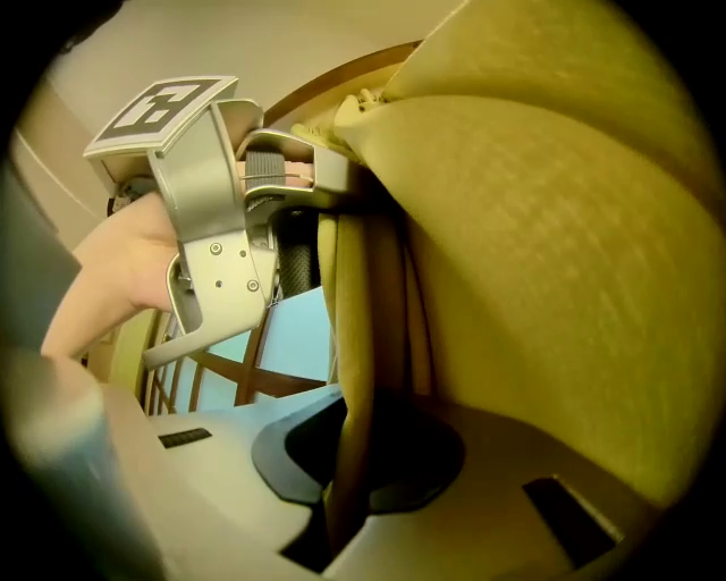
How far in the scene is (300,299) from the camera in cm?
30.7

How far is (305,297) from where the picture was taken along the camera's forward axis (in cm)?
30.2

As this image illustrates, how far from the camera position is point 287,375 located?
24.2cm

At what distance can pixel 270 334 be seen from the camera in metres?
0.296

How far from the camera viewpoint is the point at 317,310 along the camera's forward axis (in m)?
0.278

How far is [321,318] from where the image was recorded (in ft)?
0.877

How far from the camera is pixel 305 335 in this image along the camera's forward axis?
0.264m
